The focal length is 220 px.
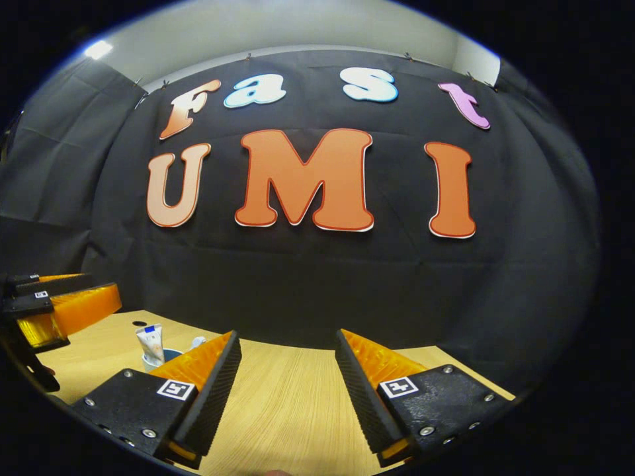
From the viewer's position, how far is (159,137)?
24.13 inches

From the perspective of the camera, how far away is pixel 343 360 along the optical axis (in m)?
0.114

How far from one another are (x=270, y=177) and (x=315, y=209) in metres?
0.152

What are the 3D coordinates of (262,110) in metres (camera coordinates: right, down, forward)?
(-0.152, -0.454, 0.534)

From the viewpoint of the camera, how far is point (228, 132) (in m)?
0.547

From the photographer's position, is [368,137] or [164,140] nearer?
[368,137]

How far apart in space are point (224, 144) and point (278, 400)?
2.524ft

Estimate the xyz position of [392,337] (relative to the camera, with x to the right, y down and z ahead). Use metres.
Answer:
(0.194, 0.269, 0.444)

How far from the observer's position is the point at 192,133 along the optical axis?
577 millimetres

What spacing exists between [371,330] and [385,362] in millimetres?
414

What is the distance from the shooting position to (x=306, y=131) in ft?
1.643

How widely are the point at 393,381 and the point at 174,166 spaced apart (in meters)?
0.818

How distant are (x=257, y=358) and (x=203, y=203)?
1.763 ft

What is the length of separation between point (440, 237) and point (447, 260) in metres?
0.063

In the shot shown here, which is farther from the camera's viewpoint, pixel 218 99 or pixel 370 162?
pixel 218 99

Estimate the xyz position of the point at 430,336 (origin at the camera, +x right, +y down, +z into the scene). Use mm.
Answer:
(296, 271, 424)

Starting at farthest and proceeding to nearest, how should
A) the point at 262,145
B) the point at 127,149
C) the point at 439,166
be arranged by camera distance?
the point at 127,149 > the point at 262,145 > the point at 439,166

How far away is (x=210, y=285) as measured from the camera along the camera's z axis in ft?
1.758

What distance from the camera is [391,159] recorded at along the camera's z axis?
0.460m

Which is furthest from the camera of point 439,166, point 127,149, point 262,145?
point 127,149

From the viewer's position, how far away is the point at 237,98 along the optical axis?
560 mm

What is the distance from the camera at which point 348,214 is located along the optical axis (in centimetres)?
47.4

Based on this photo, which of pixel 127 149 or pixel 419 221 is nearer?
pixel 419 221
